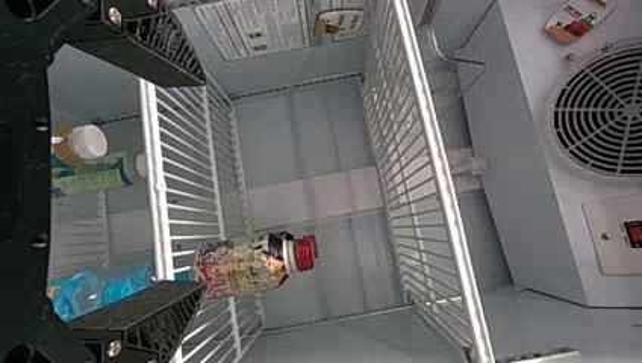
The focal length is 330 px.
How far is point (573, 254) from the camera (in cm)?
43.8
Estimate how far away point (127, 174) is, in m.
0.510
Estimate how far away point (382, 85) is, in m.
0.510
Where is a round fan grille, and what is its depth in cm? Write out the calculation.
Pixel: (606, 106)
Endpoints: (597, 58), (597, 171)
Size in pixels = 171 − 58 = 113 px
Physical size ≈ 14.6 cm
Distance = focal length × physical size / size in pixels = 330 × 14.6 / 113 = 42.6 cm
